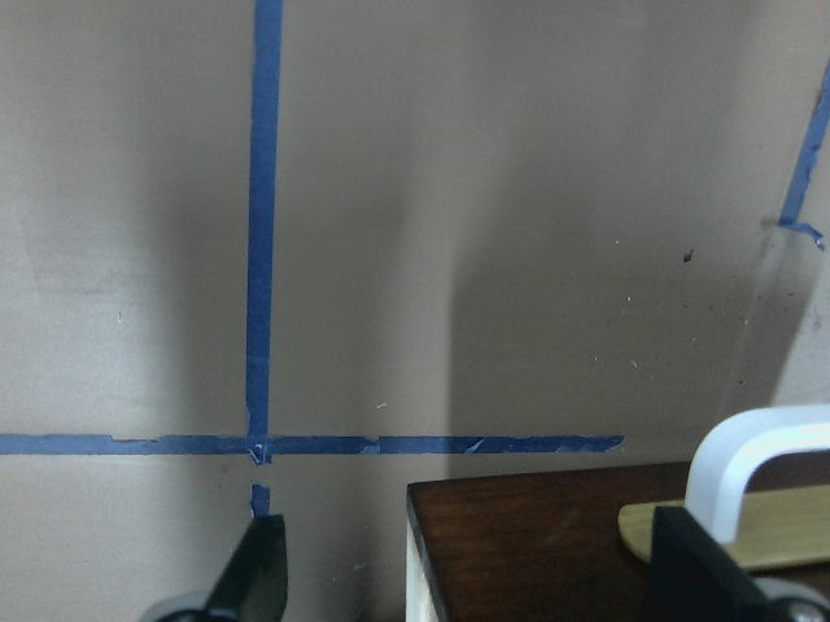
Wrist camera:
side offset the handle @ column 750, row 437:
Right 7.6 cm
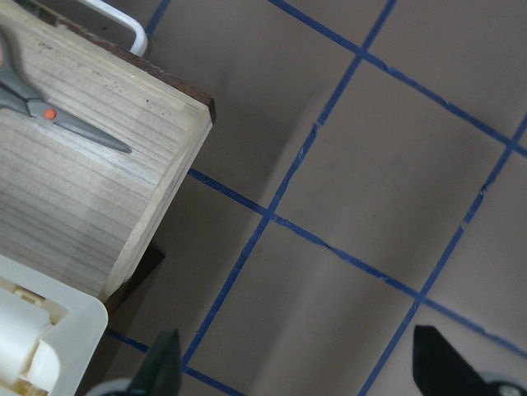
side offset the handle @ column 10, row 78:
Left 25.4 cm
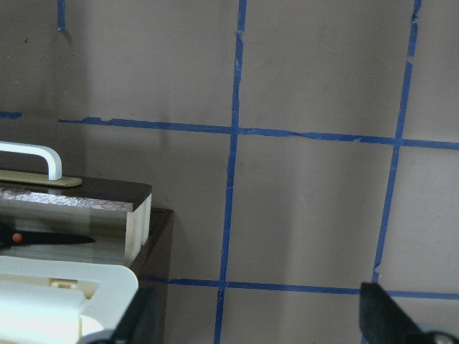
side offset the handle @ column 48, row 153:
Left 21.1 cm
